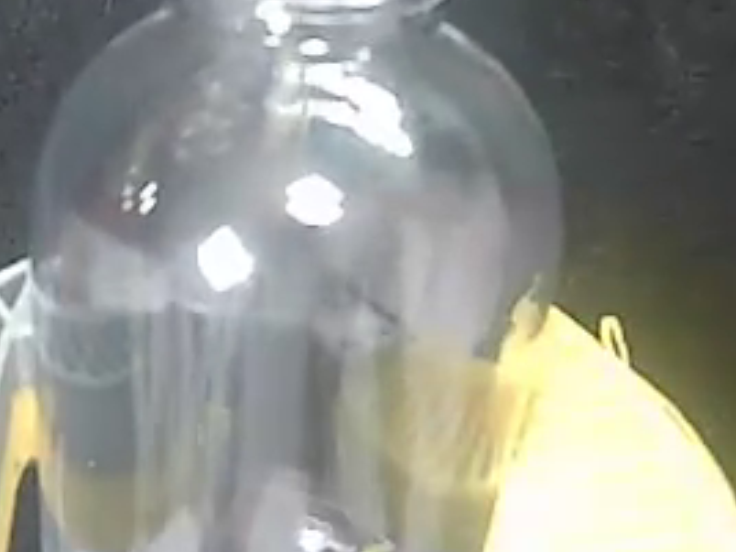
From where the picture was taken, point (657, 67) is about 15.5cm away.
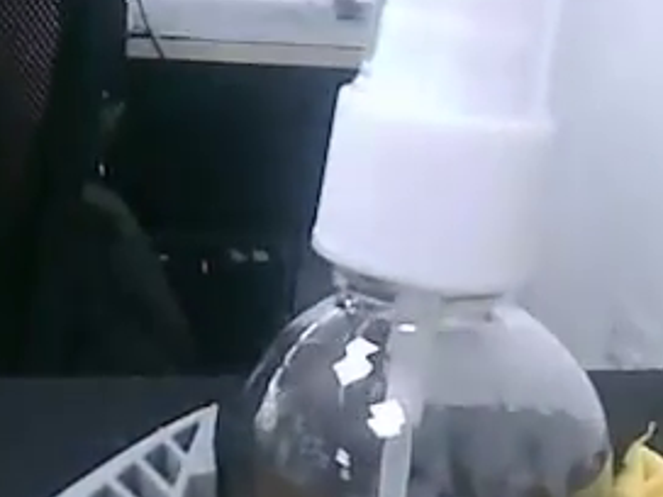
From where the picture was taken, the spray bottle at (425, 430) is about 10.4cm away.
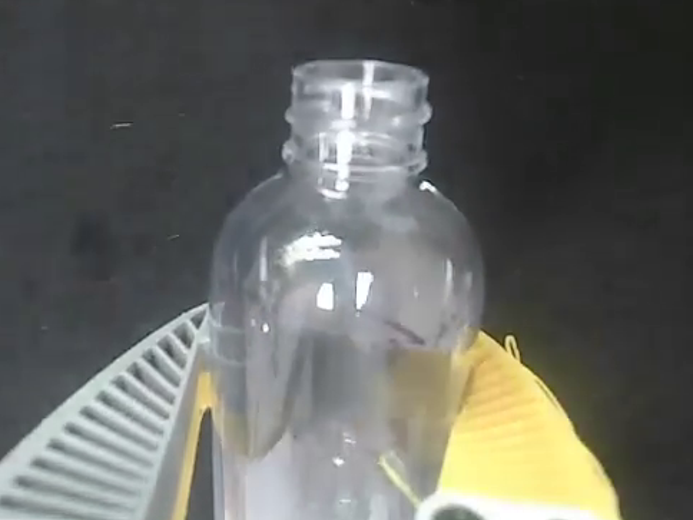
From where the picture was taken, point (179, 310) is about 17.4cm away.
